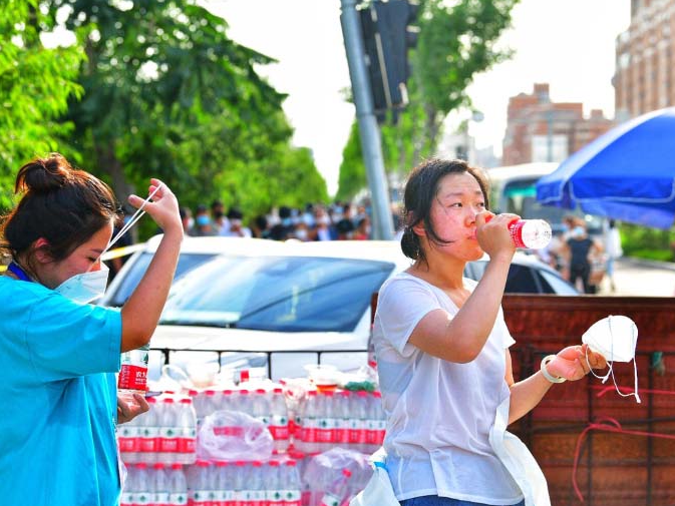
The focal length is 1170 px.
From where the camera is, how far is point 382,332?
309cm

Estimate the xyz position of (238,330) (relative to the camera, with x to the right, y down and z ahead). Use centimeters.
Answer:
(-59, 46, 696)

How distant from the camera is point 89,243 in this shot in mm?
2730

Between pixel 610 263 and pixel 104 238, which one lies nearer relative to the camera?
pixel 104 238

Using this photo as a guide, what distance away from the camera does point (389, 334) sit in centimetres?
303

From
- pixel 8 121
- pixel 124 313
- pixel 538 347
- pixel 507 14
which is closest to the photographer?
pixel 124 313

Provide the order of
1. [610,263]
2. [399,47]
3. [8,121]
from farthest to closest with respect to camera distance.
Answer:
[610,263], [399,47], [8,121]

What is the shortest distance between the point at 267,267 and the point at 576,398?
11.9 feet

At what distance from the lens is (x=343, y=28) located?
953cm

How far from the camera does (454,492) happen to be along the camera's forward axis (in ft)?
9.71

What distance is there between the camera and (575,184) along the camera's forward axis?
749 cm

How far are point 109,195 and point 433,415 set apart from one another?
0.98 meters

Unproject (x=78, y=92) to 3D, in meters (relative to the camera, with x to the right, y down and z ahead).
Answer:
(-2.00, -1.24, 9.04)

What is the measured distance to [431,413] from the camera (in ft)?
9.78

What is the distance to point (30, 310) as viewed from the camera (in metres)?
2.61

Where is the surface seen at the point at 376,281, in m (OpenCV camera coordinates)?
(0.24, 0.17, 7.22)

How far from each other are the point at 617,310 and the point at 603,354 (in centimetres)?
146

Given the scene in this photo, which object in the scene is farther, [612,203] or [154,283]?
[612,203]

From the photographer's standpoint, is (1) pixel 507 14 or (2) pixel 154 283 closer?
(2) pixel 154 283

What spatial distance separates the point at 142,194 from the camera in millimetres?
22125

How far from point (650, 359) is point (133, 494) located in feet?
6.91

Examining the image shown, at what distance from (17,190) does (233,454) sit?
221 cm

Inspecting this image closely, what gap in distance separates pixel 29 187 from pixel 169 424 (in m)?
2.17
